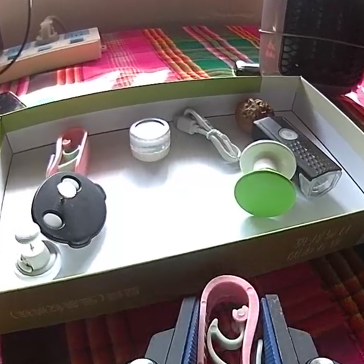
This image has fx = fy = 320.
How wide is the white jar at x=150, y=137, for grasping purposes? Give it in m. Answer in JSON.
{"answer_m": 0.03}

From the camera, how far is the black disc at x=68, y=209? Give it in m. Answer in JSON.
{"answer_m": 0.15}

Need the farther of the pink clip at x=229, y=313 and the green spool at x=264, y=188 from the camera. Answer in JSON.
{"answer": "green spool"}

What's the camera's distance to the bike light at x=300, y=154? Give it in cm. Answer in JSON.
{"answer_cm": 19}

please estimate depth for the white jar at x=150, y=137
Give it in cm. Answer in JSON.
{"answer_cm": 19}

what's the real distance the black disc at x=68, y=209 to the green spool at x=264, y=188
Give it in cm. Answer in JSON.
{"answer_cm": 10}

